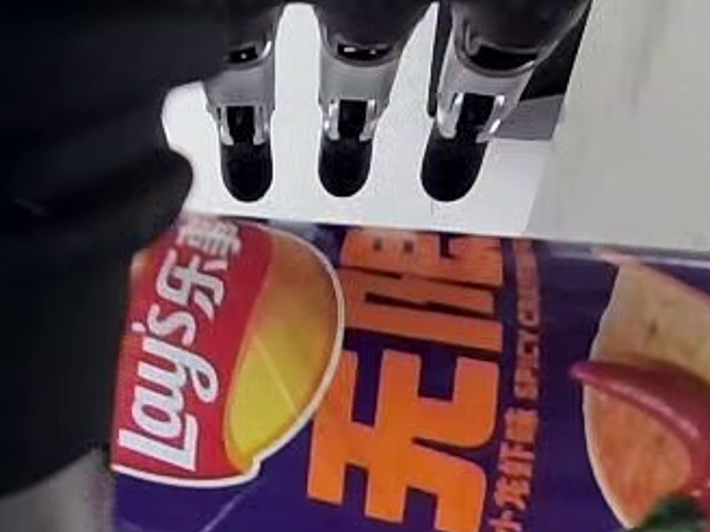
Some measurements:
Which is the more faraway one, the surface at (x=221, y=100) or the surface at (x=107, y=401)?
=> The surface at (x=221, y=100) is farther.
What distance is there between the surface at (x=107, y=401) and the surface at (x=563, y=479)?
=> They're about 9.3 centimeters apart.
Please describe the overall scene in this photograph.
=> A purple Lay's package with large orange Chinese characters and pictures of chips and a red chili pepper lies across the lower part of the view. Above it is a white part with dark rounded slots and black and clear pieces, next to a pale surface. A large, dark, out-of-focus shape covers much of the left side.
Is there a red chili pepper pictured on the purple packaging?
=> Yes, on the right side.
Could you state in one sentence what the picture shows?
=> The picture shows a close view of a purple Lay's snack package beside a white slotted part, with a large dark shape blocking the left side.
